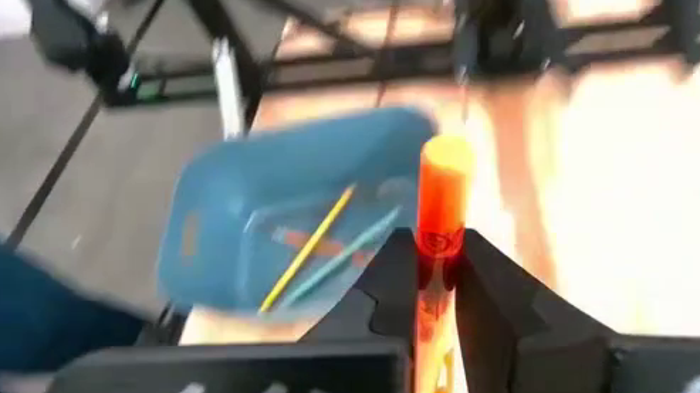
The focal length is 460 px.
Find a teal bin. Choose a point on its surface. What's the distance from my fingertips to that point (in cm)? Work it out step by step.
Where the fingertips would meet: at (438, 249), depth: about 10.9 cm
Teal bin: at (259, 190), depth: about 55.9 cm
Forward = object depth - fingertip depth = 55.9 - 10.9 = 45.0 cm
Right of the fingertips: about -17.4 cm
Down from the fingertips: about 0.5 cm
Straight-line distance = sqrt(forward^2 + right^2 + down^2) = sqrt(45.0^2 + (-17.4)^2 + 0.5^2) = 48.2 cm
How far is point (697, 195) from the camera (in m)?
0.48
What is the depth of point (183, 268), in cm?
45.4
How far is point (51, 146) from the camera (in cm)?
220.5
